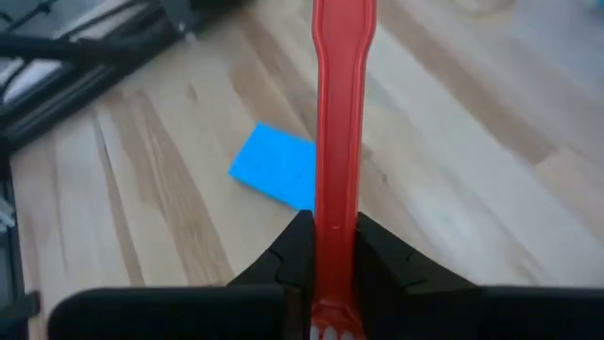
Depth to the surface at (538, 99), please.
Roughly 263 millimetres from the viewpoint.
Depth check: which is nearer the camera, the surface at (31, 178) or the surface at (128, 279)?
The surface at (128, 279), it seems.
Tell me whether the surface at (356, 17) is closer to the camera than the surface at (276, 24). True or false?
true
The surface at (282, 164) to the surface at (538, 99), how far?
About 234 millimetres.
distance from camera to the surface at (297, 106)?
Approximately 329 millimetres.
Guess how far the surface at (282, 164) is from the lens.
About 295 millimetres.
